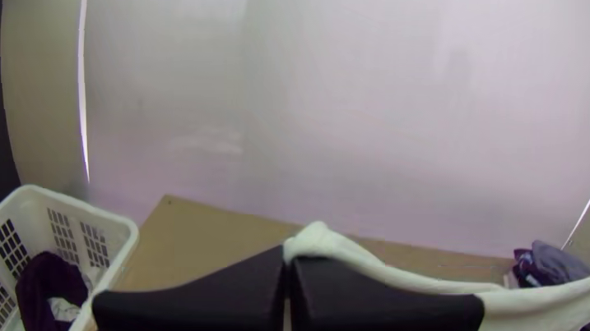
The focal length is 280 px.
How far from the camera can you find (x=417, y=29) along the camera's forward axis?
53.9 cm

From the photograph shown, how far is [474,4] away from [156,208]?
2.852 ft

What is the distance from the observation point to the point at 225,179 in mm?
730

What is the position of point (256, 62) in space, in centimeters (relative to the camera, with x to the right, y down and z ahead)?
(-8.4, -22.9, 59.9)

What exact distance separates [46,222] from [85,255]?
0.136m

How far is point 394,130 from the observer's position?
64.5 centimetres

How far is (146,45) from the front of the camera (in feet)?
1.922

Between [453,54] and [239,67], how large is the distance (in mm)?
499

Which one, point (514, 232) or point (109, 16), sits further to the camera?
point (514, 232)

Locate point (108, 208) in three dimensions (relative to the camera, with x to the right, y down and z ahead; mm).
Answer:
(-638, 140, 812)

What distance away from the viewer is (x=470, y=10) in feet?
1.638

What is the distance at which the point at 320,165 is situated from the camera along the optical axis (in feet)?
2.282

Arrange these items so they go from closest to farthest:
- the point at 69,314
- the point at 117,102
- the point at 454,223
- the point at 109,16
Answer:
1. the point at 69,314
2. the point at 109,16
3. the point at 117,102
4. the point at 454,223

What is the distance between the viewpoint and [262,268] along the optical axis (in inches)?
2.89

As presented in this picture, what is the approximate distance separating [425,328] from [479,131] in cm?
75.5

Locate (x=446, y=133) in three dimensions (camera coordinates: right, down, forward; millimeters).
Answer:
(379, -84, 637)

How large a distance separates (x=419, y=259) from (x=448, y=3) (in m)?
0.602

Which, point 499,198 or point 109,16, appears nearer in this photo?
point 109,16

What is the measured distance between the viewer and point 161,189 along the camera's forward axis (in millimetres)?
759

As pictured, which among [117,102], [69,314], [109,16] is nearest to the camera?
[69,314]

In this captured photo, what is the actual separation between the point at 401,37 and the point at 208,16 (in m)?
0.429

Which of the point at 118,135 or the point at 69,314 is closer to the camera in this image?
the point at 69,314

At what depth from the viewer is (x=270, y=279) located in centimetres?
6.4
